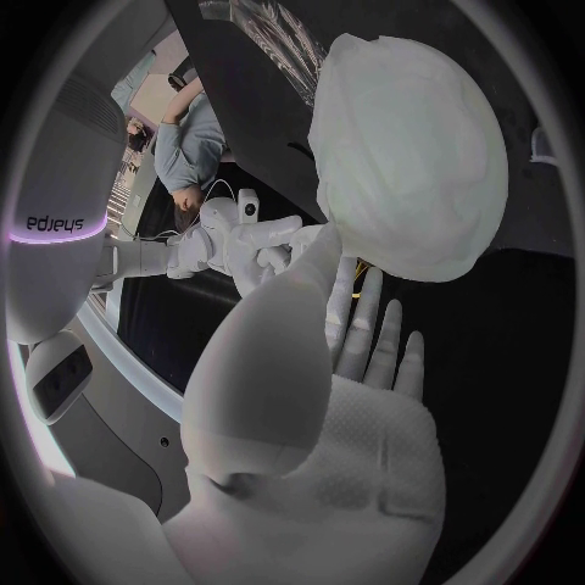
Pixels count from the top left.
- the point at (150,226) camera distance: 1.016 m
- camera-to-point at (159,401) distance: 0.994 m
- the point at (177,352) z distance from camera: 1.139 m
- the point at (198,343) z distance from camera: 1.147 m
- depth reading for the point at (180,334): 1.130 m
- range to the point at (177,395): 1.138 m
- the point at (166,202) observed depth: 1.015 m
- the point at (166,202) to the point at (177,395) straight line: 1.305 m
